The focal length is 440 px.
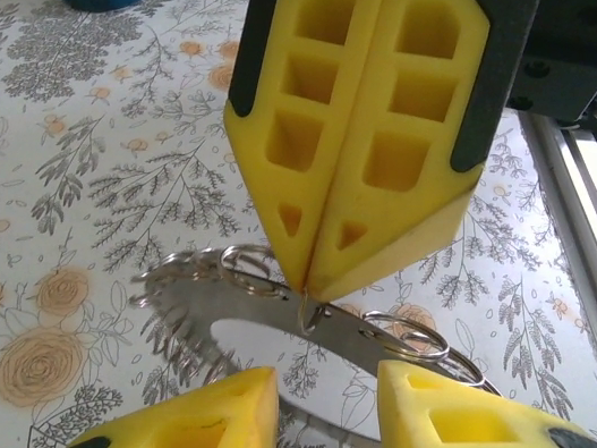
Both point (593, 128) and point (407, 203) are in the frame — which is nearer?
point (407, 203)

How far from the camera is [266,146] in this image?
0.281 feet

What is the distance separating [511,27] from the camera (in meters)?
0.072

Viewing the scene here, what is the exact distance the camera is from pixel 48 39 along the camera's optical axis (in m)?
0.393

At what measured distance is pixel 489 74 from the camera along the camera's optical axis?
0.240 ft

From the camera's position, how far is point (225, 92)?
368 millimetres

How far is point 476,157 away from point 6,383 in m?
0.244

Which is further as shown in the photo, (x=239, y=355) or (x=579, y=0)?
(x=239, y=355)

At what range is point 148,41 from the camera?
0.403 meters

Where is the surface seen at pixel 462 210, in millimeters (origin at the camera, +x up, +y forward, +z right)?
(3, 80, 31)

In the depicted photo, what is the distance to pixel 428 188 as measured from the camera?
0.076 metres

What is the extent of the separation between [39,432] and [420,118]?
8.88 inches

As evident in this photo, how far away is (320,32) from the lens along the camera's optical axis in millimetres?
89

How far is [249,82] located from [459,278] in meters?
0.229

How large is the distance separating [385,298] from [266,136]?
198 mm

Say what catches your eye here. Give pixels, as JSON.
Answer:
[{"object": "keyring", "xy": [180, 314]}]

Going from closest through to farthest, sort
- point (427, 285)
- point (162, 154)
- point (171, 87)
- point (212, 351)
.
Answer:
1. point (212, 351)
2. point (427, 285)
3. point (162, 154)
4. point (171, 87)

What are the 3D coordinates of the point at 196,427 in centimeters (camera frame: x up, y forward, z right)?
(-3.4, 7.4, -1.7)
